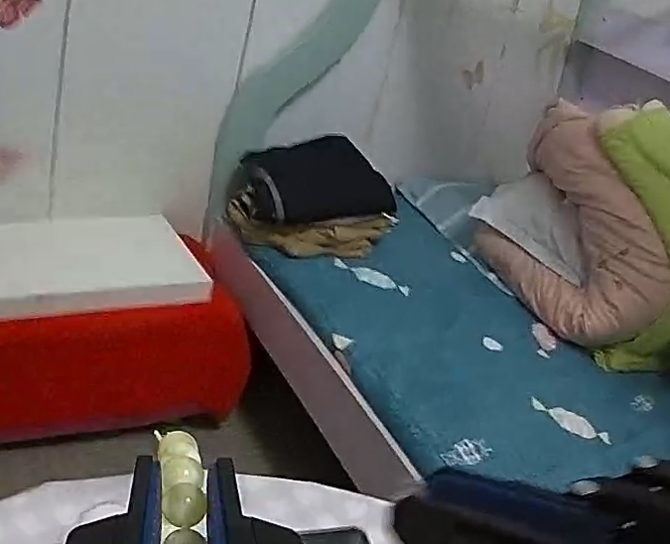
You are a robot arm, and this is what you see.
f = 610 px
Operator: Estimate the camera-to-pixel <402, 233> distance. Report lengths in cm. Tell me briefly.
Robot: Pixel <402, 233> appears at a camera distance of 152.2 centimetres.
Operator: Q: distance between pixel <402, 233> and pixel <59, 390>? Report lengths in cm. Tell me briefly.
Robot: Straight-line distance, pixel <402, 233> to pixel <59, 390>: 89.0 centimetres.
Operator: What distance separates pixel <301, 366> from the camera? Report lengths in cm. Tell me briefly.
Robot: The distance between the lens and pixel <301, 366> is 112.7 centimetres.
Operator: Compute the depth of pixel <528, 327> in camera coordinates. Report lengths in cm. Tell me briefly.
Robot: Looking through the camera, pixel <528, 327> is about 131.3 centimetres away.
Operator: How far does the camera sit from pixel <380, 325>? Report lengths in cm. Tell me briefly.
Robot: Pixel <380, 325> is at a depth of 113.9 centimetres.
